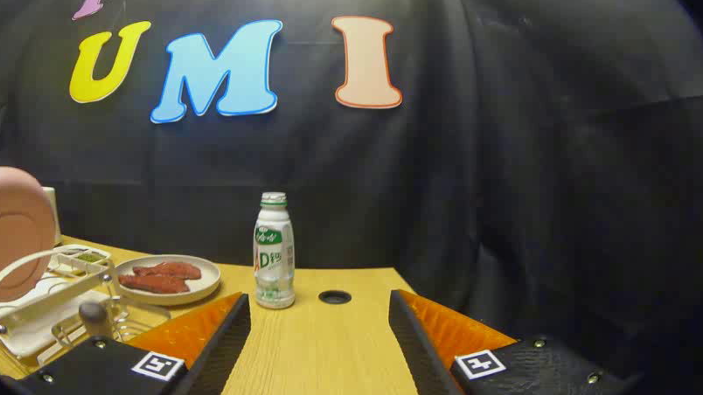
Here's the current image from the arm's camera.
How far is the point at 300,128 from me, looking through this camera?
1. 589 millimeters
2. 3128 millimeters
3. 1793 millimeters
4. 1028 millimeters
1
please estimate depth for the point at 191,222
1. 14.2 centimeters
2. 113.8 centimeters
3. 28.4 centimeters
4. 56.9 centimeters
4
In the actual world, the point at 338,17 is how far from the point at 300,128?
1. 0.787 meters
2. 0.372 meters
2
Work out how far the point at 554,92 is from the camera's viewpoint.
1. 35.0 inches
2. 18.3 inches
2
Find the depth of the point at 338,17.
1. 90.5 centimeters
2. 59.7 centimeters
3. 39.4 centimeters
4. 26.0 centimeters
2
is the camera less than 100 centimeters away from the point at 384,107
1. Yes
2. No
1
